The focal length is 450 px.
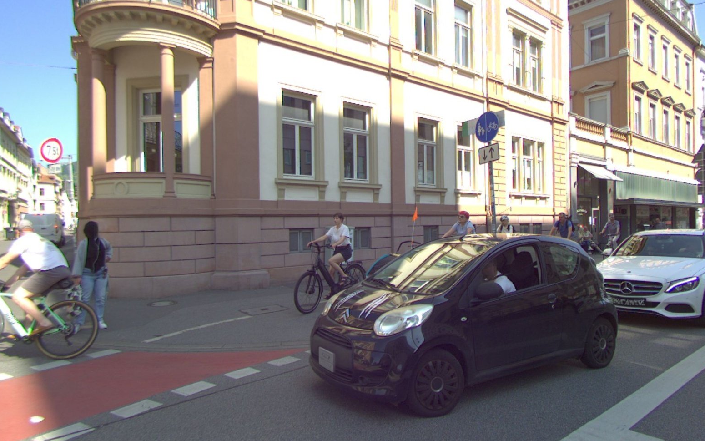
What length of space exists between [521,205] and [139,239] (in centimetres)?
1411

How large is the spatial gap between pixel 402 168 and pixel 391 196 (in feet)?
3.06

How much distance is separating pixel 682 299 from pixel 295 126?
8.71 metres

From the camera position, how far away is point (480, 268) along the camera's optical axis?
13.5 feet

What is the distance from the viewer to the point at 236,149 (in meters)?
10.3

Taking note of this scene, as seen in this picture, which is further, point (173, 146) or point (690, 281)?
point (173, 146)

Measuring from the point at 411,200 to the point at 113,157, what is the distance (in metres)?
8.25

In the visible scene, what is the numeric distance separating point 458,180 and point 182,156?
9108 millimetres

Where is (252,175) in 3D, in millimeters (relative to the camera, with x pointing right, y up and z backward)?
(-2323, 997, -10558)

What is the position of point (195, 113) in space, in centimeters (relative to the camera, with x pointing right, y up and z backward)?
(-367, 240, -1063)

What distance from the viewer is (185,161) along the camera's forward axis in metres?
10.6

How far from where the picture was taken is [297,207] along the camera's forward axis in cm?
1134

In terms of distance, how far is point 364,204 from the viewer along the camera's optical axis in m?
12.7

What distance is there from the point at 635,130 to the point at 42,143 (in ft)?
90.9

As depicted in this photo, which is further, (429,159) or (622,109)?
(622,109)

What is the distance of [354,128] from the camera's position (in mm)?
12796

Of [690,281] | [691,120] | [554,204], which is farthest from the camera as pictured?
[691,120]

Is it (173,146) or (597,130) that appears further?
(597,130)

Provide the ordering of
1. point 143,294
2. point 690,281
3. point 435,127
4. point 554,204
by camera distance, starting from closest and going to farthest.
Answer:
1. point 690,281
2. point 143,294
3. point 435,127
4. point 554,204

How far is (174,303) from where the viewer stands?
8.81 metres

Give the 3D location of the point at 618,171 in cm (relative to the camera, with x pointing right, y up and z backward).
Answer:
(1408, 247, -2364)

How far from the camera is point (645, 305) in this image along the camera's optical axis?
22.2ft

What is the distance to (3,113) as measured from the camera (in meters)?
54.6
